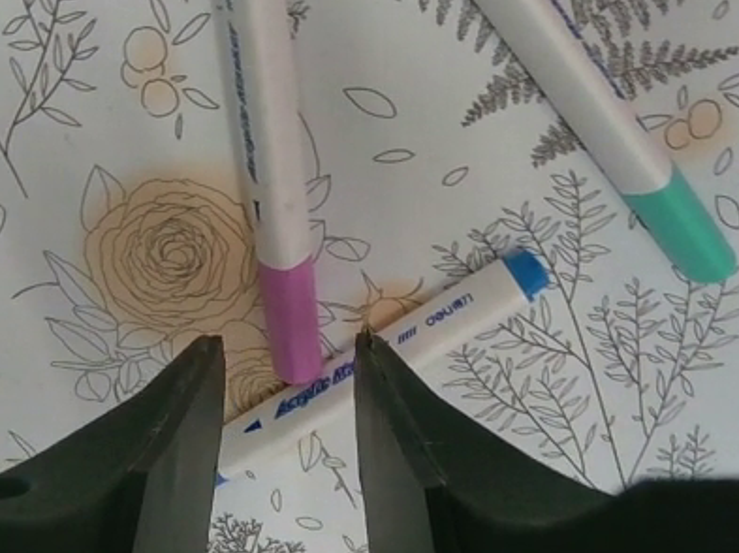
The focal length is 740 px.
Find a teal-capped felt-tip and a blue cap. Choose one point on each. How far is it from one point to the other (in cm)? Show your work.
Teal-capped felt-tip: at (672, 211), depth ≈ 16.4 cm
Blue cap: at (521, 262), depth ≈ 17.1 cm
Offset in the image plane ≈ 3.4 cm
Depth offset = 17.1 - 16.4 = 0.7 cm
Distance = √(offset in the image plane² + depth offset²) = √(3.4² + 0.7²) = 3.5 cm
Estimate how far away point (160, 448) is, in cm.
8.7
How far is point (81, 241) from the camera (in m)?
0.172
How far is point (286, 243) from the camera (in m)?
0.170
